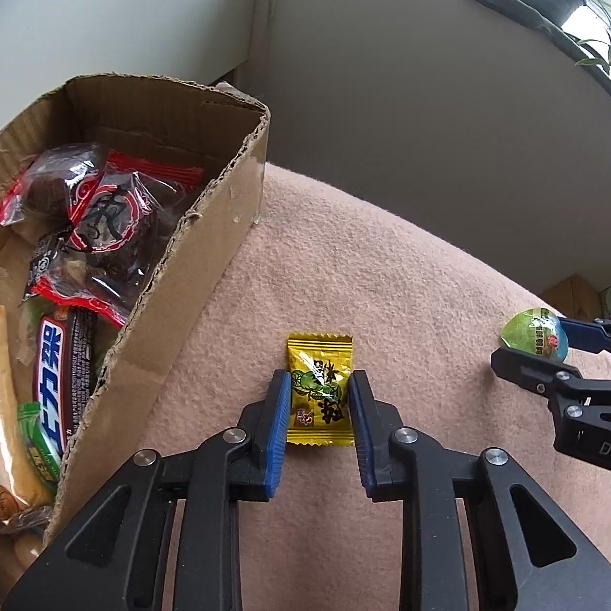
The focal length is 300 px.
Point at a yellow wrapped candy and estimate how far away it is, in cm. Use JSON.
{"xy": [319, 390], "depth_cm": 11.9}
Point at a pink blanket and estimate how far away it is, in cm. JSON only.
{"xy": [399, 251], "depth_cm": 16.2}
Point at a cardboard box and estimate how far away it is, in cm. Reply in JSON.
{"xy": [208, 251], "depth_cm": 9.7}
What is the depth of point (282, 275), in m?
0.142
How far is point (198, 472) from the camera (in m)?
0.062
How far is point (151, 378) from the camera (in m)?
0.091
